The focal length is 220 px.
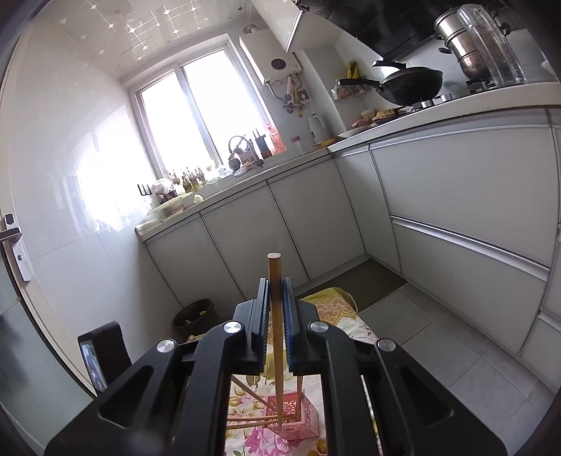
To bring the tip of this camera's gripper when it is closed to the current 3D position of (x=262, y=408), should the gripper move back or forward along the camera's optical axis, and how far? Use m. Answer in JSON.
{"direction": "forward", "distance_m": 0.252}

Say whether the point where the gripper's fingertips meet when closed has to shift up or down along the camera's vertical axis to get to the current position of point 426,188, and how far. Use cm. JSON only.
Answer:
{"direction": "up", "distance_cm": 17.5}

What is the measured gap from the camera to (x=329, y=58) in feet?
3.96

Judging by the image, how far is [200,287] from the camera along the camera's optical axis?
1.21m

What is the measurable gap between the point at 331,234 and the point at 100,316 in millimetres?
1232

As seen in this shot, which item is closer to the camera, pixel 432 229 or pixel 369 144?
pixel 432 229

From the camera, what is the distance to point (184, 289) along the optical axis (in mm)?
1196

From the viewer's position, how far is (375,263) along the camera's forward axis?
1.27 metres

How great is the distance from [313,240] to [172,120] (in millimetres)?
1595

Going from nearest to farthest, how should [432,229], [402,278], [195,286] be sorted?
[432,229] < [402,278] < [195,286]

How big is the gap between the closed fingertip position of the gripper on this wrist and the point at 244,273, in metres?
1.13

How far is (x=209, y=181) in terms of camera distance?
65.28 inches

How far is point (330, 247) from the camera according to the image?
4.156 ft

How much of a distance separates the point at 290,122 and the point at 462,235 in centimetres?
149.3

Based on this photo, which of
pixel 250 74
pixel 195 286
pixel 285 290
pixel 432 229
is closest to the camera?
pixel 285 290

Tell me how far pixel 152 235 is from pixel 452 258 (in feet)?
4.62

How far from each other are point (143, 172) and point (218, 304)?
45.58 inches

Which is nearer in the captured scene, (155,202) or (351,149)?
(351,149)

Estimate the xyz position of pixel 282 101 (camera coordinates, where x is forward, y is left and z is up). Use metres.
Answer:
(1.520, -0.047, 1.055)

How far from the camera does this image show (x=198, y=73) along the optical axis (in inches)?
59.50

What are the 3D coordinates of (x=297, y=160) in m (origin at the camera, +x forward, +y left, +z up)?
(1.118, -0.109, 0.386)

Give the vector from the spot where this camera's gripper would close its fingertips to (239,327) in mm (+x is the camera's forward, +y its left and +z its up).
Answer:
(-53, 15, 1)

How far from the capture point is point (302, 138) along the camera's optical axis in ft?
5.22

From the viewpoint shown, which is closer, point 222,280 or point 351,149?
point 351,149

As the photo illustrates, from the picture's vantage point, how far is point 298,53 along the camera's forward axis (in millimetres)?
1257

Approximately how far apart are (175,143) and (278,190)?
1159mm

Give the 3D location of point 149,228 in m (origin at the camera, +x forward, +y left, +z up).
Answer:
(1.188, 0.797, 0.022)
